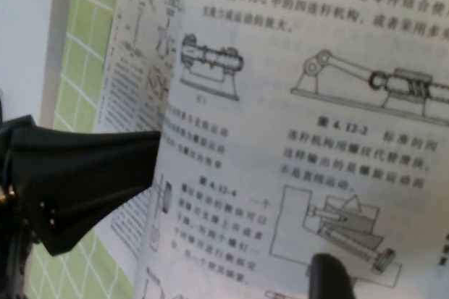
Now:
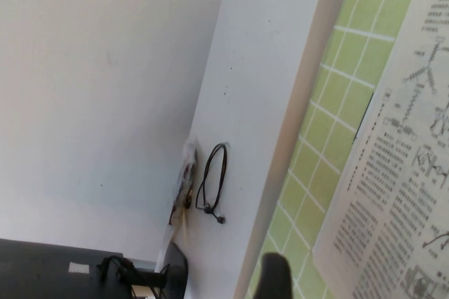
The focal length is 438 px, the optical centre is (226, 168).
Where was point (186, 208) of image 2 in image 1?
out of view
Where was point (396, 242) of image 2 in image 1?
hidden
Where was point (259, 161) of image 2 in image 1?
[32, 106]
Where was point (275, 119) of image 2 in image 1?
[41, 57]
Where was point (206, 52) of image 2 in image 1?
out of view
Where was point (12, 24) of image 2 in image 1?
out of view
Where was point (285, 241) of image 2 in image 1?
hidden
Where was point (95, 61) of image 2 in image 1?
out of view
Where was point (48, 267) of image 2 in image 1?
out of view
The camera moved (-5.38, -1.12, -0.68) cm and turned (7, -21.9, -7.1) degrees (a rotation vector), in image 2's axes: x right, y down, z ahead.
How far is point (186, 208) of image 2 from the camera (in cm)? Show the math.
Match in image 1: out of view, so can't triangulate
Depth by eye ≈ 93.4 cm
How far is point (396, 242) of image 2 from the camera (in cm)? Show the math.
Match in image 1: hidden, so can't triangulate
Depth by eye ≈ 27.6 cm
